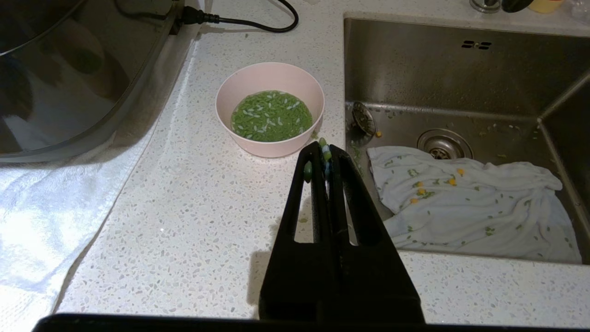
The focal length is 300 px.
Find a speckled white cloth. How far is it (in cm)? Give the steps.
Pixel: (469, 203)
Opposite edges: (379, 196), (566, 211)
Apparent size = √((566 - 379)² + (211 - 196)²) = 188 px
Actual size ≈ 35.9 cm
Distance from the camera = focal length × actual size / apparent size = 300 × 35.9 / 188 = 57.3 cm
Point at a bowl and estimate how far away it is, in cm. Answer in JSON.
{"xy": [271, 110], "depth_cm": 37.0}
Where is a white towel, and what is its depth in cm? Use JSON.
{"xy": [46, 208], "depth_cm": 30.1}
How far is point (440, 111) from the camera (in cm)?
65.9
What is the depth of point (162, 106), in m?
0.383
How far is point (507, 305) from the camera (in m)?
0.261
